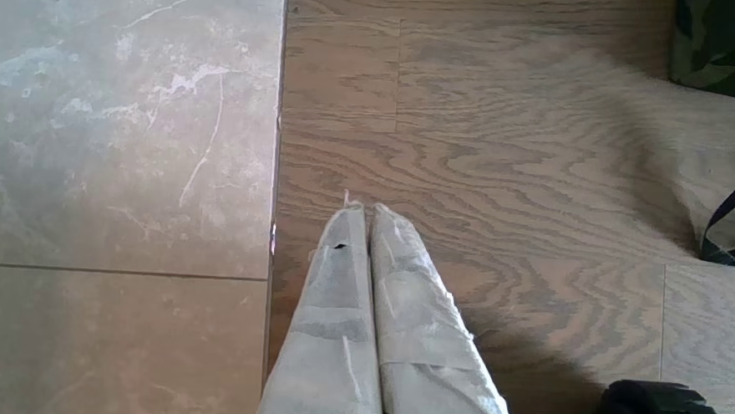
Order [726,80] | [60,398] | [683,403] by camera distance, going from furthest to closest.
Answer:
[726,80] → [60,398] → [683,403]

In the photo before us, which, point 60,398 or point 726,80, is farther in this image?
point 726,80

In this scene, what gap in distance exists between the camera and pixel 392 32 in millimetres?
623

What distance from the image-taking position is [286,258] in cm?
58.6

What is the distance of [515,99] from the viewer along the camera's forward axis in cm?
62.8

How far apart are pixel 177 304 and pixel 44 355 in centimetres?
15.8

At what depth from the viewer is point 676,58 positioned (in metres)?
0.637

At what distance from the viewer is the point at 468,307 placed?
60.1 centimetres

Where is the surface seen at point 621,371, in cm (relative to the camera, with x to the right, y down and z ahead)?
(28.1, 18.4, 61.0)

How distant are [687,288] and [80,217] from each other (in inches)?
26.72

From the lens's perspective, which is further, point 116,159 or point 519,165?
point 519,165

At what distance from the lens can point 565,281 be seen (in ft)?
2.012

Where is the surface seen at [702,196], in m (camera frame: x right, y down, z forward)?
(0.373, -0.009, 0.637)

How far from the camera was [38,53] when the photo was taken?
58.1cm

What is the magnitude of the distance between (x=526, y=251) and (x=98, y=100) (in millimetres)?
504

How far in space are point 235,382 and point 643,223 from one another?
48.5 cm

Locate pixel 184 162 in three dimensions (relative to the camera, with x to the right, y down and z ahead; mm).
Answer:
(-203, -49, 583)

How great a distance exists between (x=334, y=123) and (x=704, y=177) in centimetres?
41.8

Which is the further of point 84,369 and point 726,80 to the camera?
point 726,80

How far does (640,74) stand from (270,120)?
41.8cm

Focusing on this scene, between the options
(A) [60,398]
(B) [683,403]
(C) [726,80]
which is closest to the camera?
(B) [683,403]

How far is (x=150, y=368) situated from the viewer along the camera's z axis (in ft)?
1.820

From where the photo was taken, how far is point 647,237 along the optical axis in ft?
2.056
